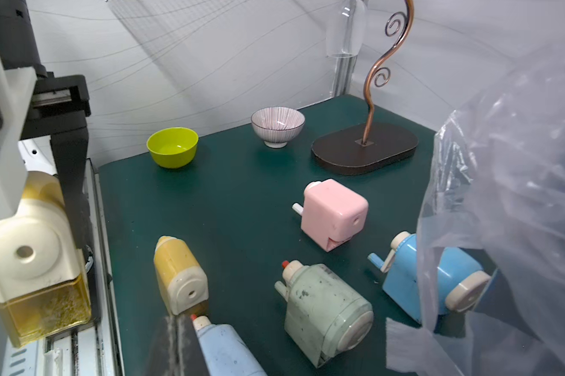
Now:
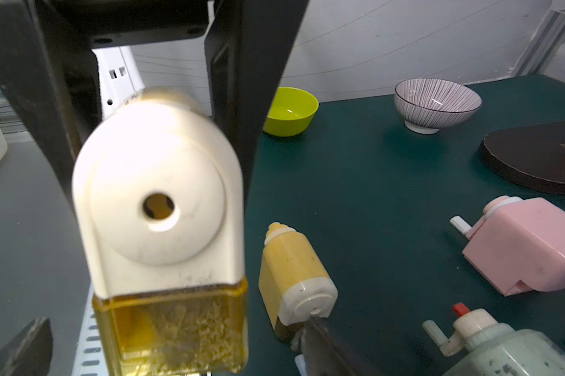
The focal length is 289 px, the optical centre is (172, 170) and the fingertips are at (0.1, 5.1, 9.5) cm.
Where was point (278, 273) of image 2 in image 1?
[163, 272]
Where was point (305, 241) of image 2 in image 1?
[182, 244]
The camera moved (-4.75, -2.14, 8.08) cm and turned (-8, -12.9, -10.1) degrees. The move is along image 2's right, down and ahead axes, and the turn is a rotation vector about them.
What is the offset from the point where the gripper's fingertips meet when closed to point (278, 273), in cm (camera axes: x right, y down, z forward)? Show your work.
Same point in image 1: (163, 272)
Lens distortion: small
Without the rotation = (163, 272) rotated by (8, 12.9, 10.1) degrees = (214, 232)
Shift in x = 214 - 278 = -64 px
Pixels from centre = 214 - 172 = 42 px
Depth = (focal length · move right - pixels from centre · move ahead) / shift = (289 · (-4.75) - 42 · 8.08) / (-64) = (-1372.75 - 339.36) / (-64) = -1712.11 / (-64) = 26.8 cm
Right of the camera ≈ 9.8 cm
Down from the camera ≈ 8.9 cm
Offset = (right, down, depth) - fingertips = (9.8, 8.9, 26.8) - (0.1, 5.1, 9.5) = (9.7, 3.8, 17.3) cm
Between the fingers? no
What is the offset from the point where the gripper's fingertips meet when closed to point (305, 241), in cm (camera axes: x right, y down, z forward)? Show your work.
Same point in image 1: (182, 244)
Lens distortion: small
Without the rotation = (182, 244) rotated by (8, 12.9, 10.1) degrees = (238, 210)
Shift in x = 238 - 305 = -67 px
Pixels from centre = 238 - 172 = 66 px
Depth = (focal length · move right - pixels from centre · move ahead) / shift = (289 · (-4.75) - 66 · 8.08) / (-67) = (-1372.75 - 533.28) / (-67) = -1906.03 / (-67) = 28.4 cm
Right of the camera ≈ 13.0 cm
Down from the camera ≈ 6.5 cm
Offset = (right, down, depth) - fingertips = (13.0, 6.5, 28.4) - (0.1, 5.1, 9.5) = (12.9, 1.4, 18.9) cm
Between the fingers? no
